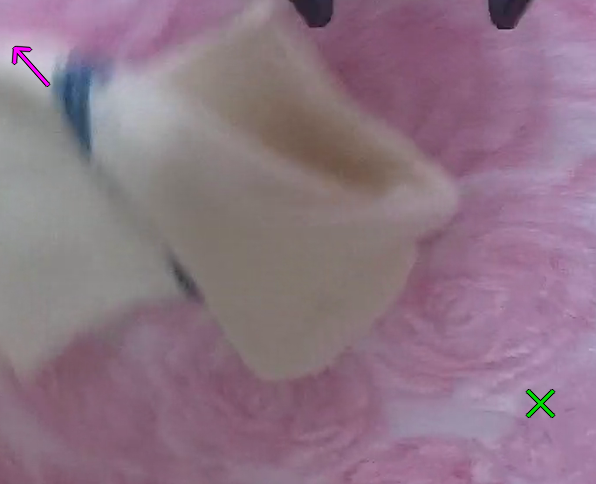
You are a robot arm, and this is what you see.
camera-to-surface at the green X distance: 335 mm
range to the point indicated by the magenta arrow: 211 mm
